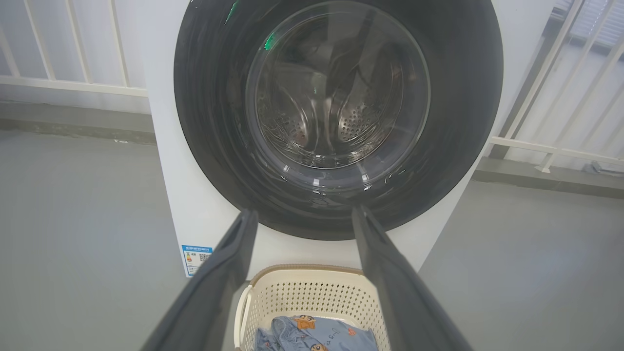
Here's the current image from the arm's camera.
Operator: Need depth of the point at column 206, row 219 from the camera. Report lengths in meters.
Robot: 0.482
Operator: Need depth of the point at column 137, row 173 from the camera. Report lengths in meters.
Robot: 0.896
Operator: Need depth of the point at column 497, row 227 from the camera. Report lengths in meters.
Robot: 0.930
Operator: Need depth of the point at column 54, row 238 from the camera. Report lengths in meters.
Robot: 0.616
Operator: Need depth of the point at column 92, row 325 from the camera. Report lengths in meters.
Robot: 0.464
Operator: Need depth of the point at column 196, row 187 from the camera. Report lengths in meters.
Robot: 0.444
